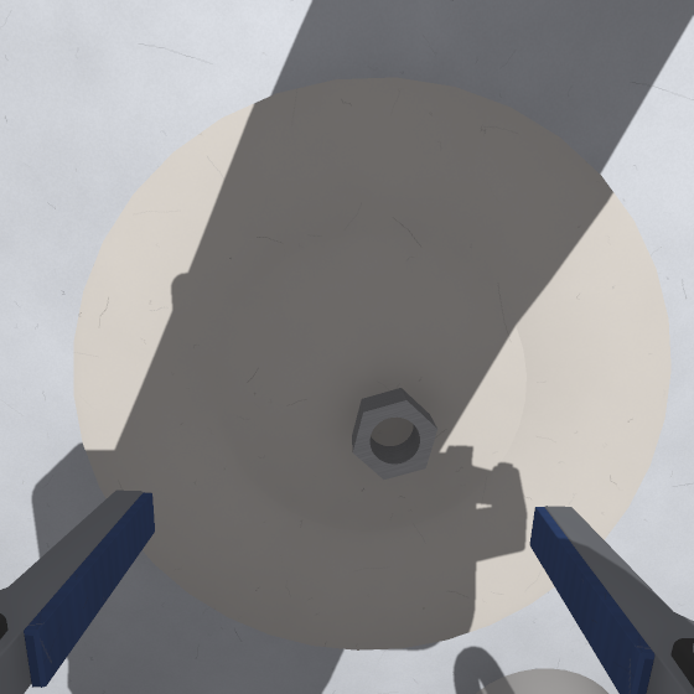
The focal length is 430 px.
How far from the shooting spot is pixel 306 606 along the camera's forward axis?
164 millimetres

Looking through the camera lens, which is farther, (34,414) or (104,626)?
(104,626)

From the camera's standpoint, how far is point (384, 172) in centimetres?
13.3

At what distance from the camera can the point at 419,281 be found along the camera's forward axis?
0.484 ft

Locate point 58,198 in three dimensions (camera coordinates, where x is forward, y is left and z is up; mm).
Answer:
(144, 96, 49)

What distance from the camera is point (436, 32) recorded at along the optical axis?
0.442 feet

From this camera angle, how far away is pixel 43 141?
0.460ft

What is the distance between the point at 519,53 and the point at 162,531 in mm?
199

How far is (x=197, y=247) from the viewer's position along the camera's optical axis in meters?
0.137

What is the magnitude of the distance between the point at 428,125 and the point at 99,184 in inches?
4.22

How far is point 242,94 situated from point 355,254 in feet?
0.202

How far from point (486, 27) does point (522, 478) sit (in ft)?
0.497

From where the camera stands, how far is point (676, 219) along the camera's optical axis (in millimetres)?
148

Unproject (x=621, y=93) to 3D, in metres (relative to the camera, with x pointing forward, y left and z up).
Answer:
(0.139, -0.088, 0.081)

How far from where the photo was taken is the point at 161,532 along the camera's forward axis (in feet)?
0.508

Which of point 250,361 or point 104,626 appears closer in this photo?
point 250,361

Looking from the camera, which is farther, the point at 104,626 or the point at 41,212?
the point at 104,626
